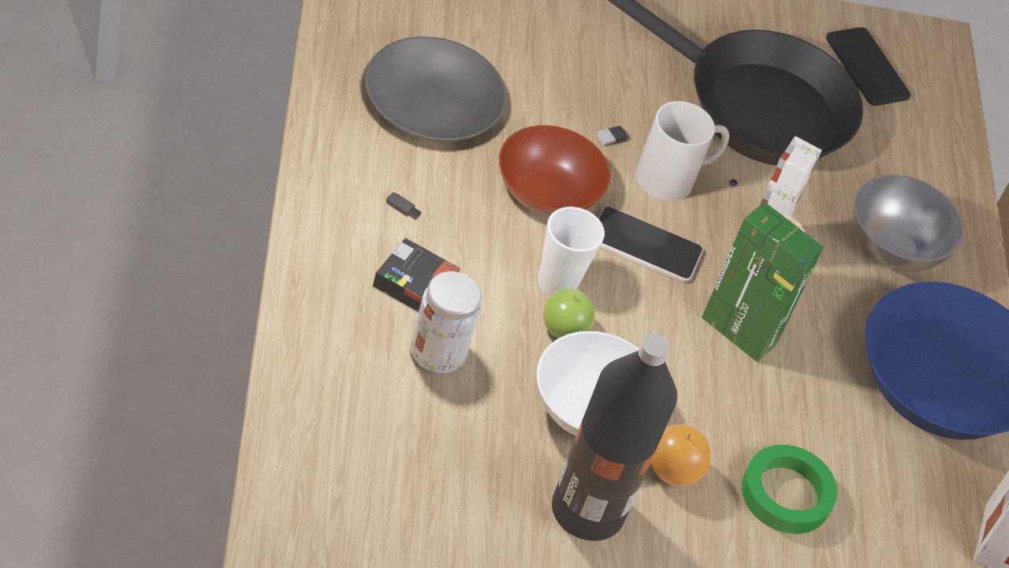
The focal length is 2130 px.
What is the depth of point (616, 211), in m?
2.760
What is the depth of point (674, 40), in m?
2.932
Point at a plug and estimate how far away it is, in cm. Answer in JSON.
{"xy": [612, 135], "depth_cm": 284.3}
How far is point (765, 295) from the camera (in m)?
2.582
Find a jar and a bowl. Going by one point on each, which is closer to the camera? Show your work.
Jar: at (446, 322), depth ≈ 246.9 cm
Bowl: at (435, 88), depth ≈ 284.2 cm
Compare the depths: 246.9 < 284.2
Closer: jar
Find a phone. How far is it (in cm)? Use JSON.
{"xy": [868, 66], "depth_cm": 303.7}
